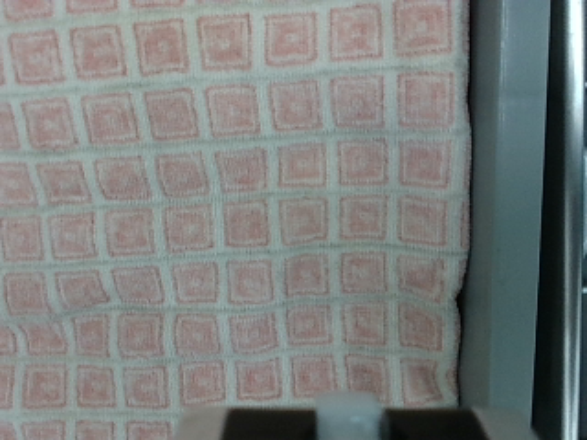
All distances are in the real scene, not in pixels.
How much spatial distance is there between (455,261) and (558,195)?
4.1cm

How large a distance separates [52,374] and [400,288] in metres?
0.146

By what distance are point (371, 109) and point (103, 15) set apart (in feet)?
0.315

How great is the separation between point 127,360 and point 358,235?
0.104m

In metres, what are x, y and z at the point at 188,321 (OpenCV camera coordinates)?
(-0.045, 0.040, 0.219)

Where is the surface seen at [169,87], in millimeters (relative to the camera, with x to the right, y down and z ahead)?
(-46, -46, 196)

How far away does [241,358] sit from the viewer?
8.75 inches

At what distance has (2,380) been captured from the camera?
23.1 cm

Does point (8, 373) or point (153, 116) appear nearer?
point (153, 116)

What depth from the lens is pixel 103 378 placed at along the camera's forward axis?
227mm

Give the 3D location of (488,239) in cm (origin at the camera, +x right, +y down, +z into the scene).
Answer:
(6.1, 0.7, 18.5)

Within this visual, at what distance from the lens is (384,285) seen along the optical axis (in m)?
0.213

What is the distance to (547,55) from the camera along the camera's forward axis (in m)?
0.170

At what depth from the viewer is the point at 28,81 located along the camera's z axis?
0.198 m

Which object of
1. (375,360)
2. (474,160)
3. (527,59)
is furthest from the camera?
(375,360)

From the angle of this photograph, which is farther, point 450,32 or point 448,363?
point 448,363

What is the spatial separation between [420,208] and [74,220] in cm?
12.9

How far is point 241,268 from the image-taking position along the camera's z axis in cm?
21.2

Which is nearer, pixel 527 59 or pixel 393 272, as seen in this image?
pixel 527 59

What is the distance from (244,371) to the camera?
224 mm

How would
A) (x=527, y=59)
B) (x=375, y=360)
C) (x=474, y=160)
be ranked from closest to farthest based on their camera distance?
(x=527, y=59) → (x=474, y=160) → (x=375, y=360)

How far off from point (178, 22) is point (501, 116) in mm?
110

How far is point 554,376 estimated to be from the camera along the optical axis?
0.191m
